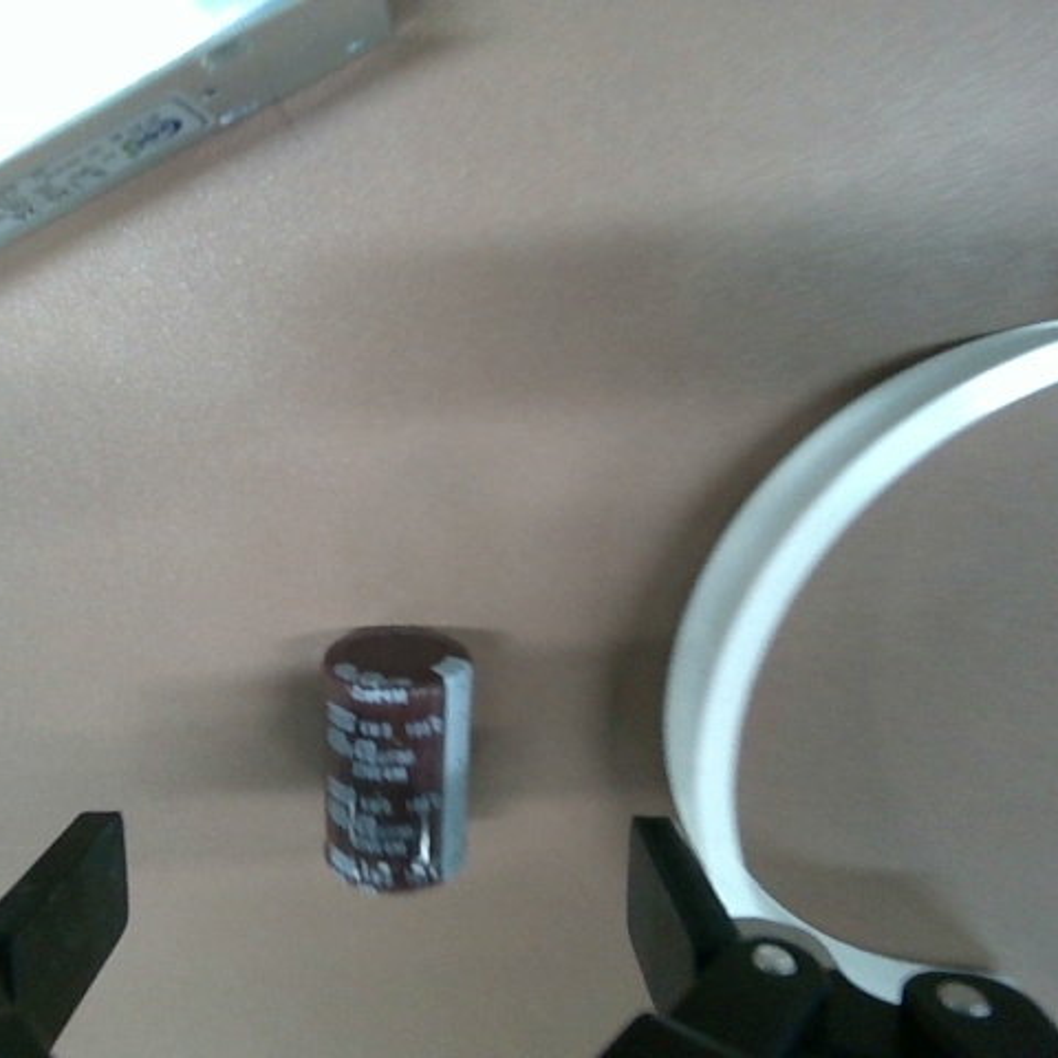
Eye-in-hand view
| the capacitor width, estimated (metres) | 0.03 |
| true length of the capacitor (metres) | 0.05 |
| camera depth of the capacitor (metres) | 0.16 |
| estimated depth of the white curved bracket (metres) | 0.15 |
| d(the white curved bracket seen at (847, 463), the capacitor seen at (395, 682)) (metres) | 0.09 |
